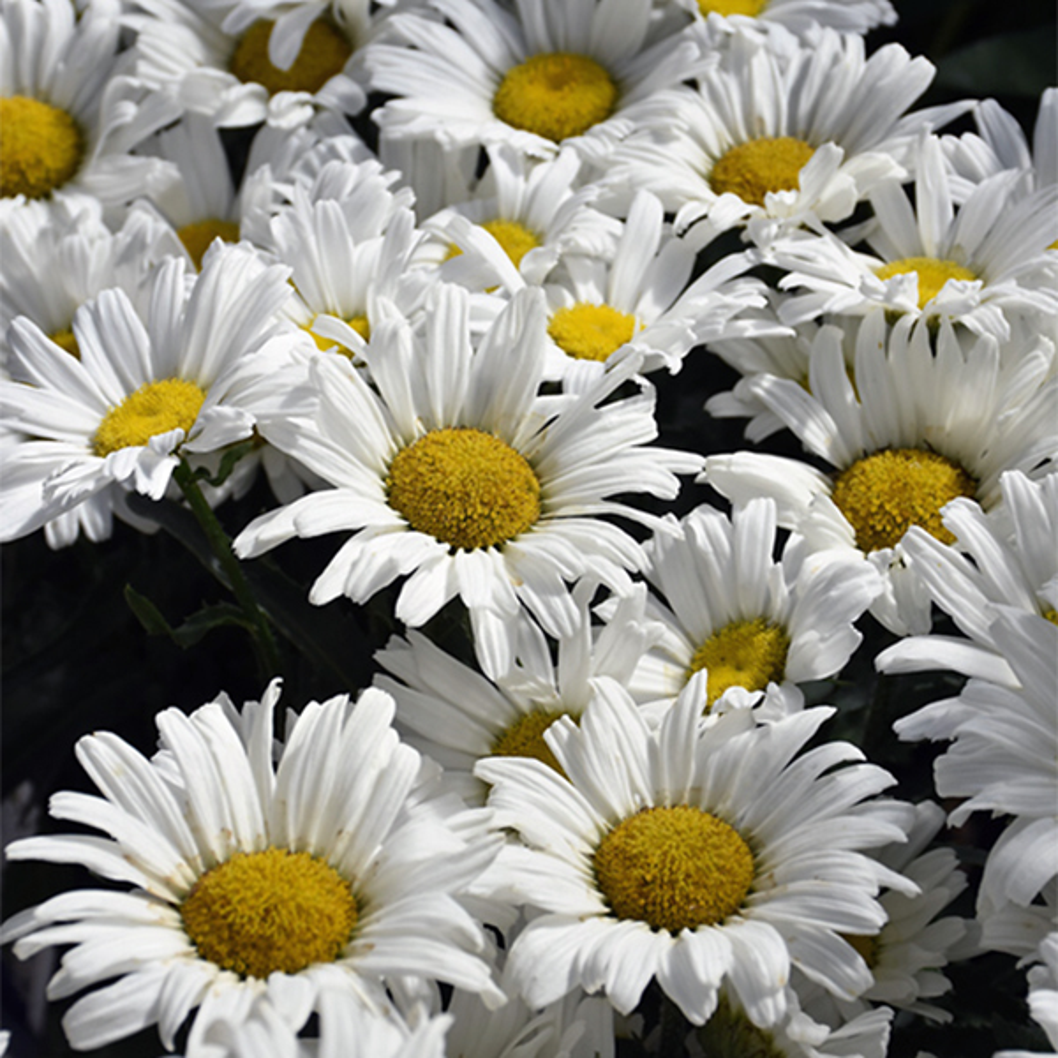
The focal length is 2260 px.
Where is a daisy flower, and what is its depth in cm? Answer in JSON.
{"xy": [471, 473], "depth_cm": 39.6}
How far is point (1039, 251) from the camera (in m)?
0.441
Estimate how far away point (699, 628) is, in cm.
40.8
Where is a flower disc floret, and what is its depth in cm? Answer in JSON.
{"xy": [270, 912], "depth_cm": 34.5}
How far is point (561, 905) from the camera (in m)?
0.351
